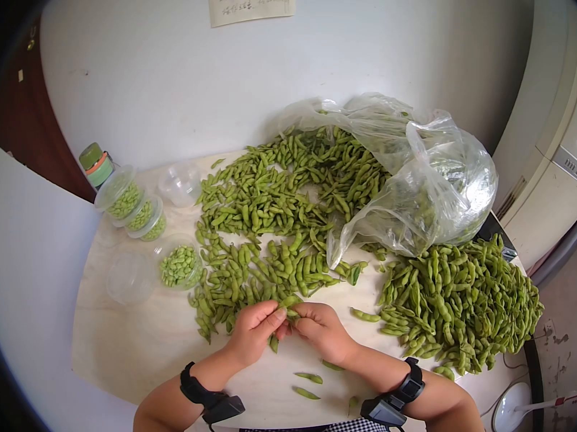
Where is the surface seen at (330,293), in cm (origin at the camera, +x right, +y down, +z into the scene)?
(7.1, 13.5, 36.5)

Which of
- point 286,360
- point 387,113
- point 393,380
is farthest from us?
point 387,113

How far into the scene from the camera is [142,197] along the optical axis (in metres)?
0.38

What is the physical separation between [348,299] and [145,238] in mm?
454

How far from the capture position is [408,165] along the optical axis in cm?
29.9

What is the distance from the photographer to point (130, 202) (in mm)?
349

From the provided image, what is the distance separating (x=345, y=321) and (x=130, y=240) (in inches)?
21.46

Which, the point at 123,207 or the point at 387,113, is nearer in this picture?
the point at 123,207

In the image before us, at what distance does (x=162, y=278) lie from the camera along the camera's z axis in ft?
1.21

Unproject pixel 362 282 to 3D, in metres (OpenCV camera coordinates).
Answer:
(0.130, 0.119, 0.369)

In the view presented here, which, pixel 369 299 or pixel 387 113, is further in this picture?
pixel 387 113

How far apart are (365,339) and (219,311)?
25.1cm

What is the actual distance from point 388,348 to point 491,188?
342mm

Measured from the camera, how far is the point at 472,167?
0.919 feet

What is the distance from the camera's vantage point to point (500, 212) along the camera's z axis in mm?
505

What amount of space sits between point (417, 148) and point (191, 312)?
47.8 centimetres

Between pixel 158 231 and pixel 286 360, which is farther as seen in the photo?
pixel 158 231

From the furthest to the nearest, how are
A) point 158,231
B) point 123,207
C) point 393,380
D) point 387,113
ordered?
point 387,113
point 158,231
point 123,207
point 393,380

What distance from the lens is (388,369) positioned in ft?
0.70

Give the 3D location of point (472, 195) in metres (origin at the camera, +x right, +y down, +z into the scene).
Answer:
(0.303, -0.034, 0.274)

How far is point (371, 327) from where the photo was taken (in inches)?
12.31

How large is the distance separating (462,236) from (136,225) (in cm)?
66.2

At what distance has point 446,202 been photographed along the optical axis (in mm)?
250
